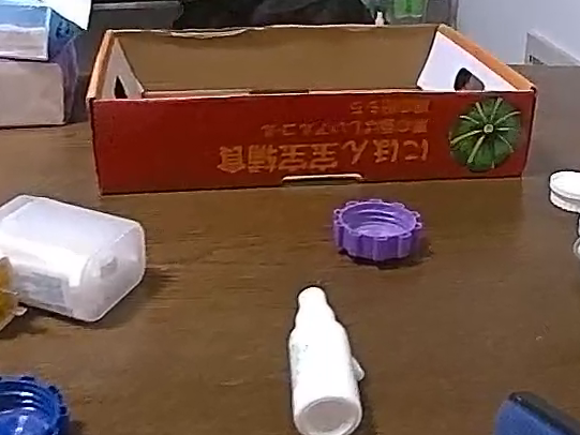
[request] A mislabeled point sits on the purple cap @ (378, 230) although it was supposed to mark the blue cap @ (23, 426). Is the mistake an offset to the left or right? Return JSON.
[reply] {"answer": "right"}
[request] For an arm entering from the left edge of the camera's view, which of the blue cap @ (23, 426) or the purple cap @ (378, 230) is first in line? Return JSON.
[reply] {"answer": "the blue cap"}
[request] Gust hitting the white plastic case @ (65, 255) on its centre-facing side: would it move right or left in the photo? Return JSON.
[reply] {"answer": "left"}
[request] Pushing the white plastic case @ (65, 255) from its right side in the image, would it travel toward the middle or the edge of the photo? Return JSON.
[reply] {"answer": "the edge"}
